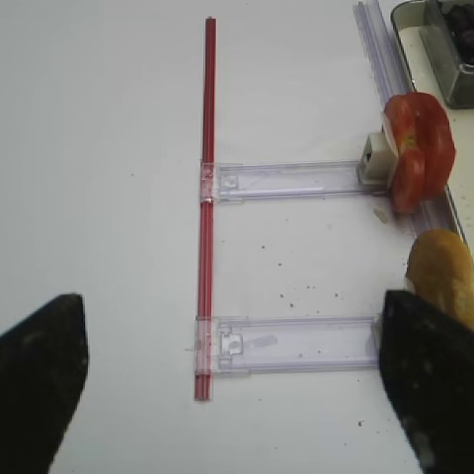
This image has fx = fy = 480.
Query: Sanity check: how long is the tomato slice at pixel (x=409, y=182) really? Give it in inches.
Result: 1.8
